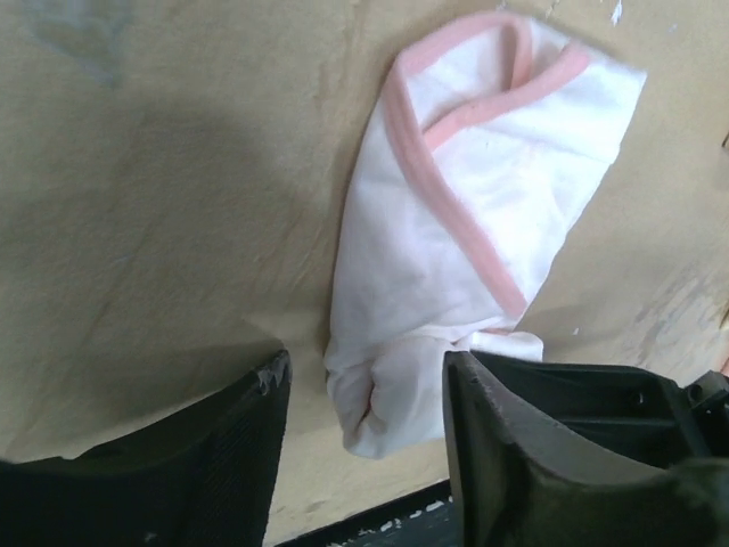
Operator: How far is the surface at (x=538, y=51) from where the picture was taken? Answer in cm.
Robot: I'd estimate 13.7 centimetres.
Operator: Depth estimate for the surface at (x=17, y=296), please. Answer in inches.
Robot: The depth is 4.1 inches.
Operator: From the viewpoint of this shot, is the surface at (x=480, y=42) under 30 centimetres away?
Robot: Yes
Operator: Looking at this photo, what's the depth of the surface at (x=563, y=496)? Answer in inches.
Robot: Around 1.8 inches.
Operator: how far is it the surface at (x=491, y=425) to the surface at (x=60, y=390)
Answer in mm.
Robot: I'd say 99 millimetres.
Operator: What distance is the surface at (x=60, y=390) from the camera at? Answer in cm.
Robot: The depth is 11.9 centimetres.
